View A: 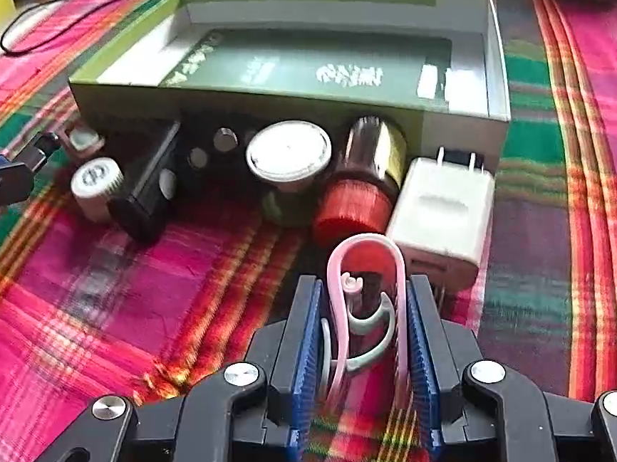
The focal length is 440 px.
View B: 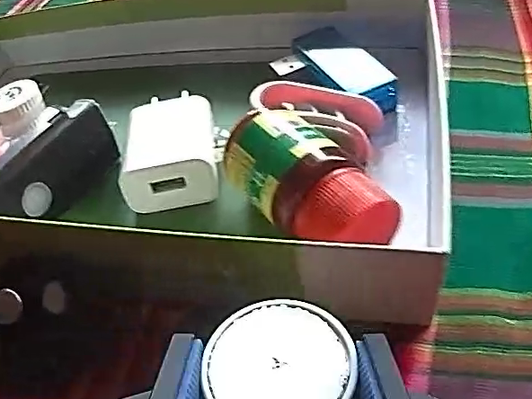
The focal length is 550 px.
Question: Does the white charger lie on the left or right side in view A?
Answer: Right.

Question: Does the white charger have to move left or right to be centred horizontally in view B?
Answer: Right.

